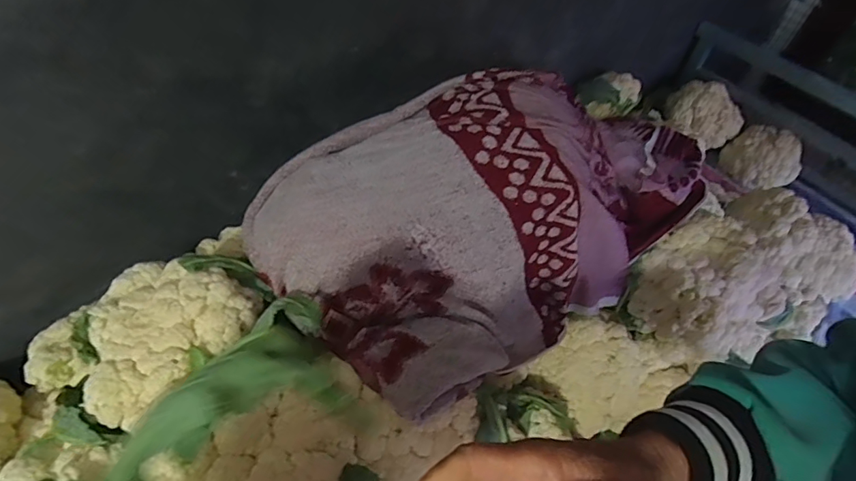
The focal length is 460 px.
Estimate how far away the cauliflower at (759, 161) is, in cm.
111.2
